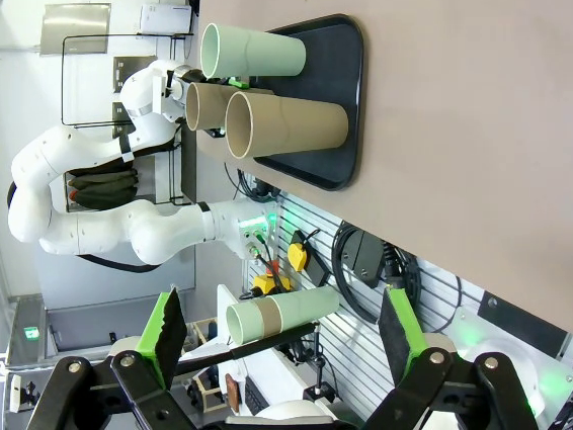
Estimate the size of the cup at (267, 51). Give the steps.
True size ≈ 17.2 cm
Opposite edges: (200, 51), (305, 51)
Size in pixels = 305 − 200 = 105 px
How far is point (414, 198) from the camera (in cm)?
41.8
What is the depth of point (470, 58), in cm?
32.1
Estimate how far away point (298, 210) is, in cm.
91.9
